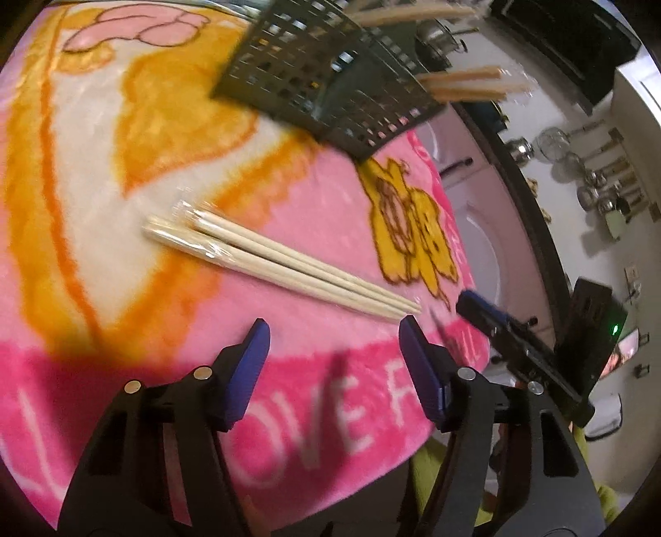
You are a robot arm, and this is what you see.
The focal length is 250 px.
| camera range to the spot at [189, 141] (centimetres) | 12.2 |
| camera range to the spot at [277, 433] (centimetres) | 10.0 |
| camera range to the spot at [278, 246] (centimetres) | 13.9 |
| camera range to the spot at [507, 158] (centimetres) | 42.4 |
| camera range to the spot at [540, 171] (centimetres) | 74.8 |
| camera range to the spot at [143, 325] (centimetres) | 8.0 |
